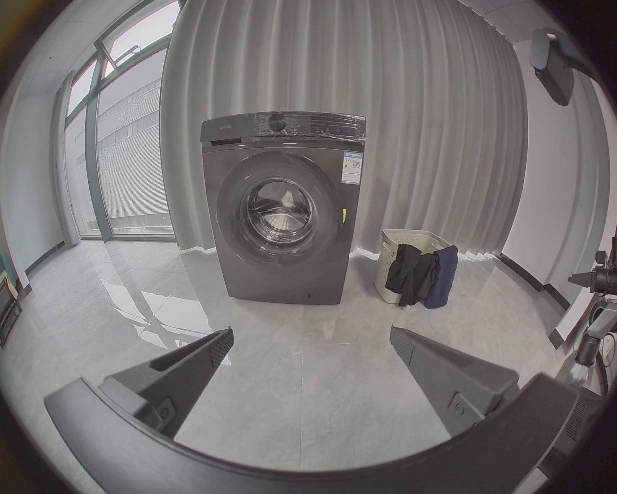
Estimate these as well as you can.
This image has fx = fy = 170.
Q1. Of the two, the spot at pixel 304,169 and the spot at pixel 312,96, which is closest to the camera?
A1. The spot at pixel 304,169

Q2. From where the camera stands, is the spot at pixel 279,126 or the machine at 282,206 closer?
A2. The spot at pixel 279,126

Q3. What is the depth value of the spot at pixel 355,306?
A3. Roughly 84.7 centimeters

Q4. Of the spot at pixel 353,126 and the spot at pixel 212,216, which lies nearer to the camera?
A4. The spot at pixel 353,126

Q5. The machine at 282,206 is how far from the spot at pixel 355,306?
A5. Roughly 62.2 centimeters

